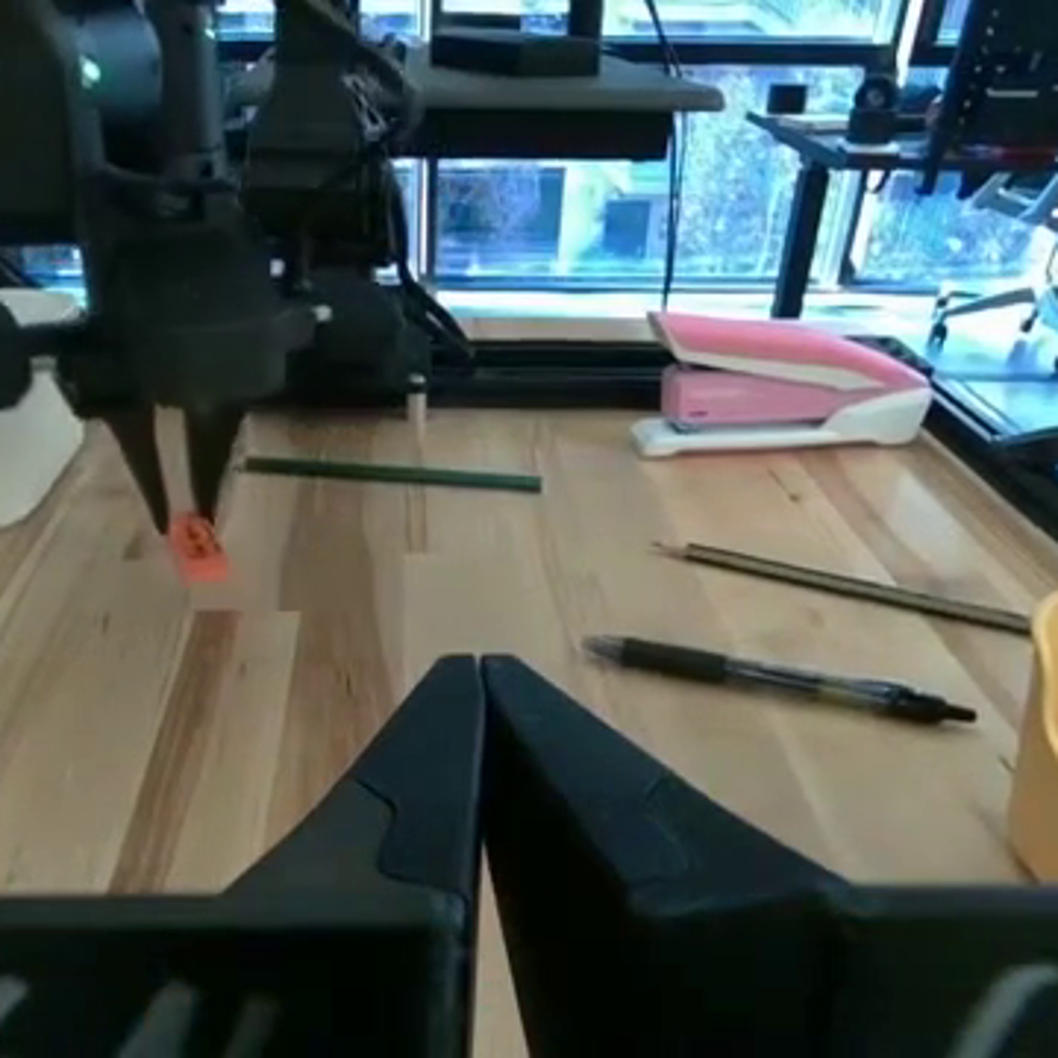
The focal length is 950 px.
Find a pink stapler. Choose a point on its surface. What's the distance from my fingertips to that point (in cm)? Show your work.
Where the fingertips would meet: at (488, 692), depth ≈ 10.9 cm
Pink stapler: at (774, 383), depth ≈ 52.9 cm
Ahead = object depth − fingertip depth = 52.9 − 10.9 = 42.0 cm
Right of the fingertips ≈ 20.0 cm
Down from the fingertips ≈ -10.0 cm
Straight-line distance = √(ahead² + right² + down²) = √(42.0² + 20.0² + (-10.0)²) = 47.6 cm
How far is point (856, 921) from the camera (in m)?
0.035
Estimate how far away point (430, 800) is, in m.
0.070
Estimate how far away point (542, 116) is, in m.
0.953
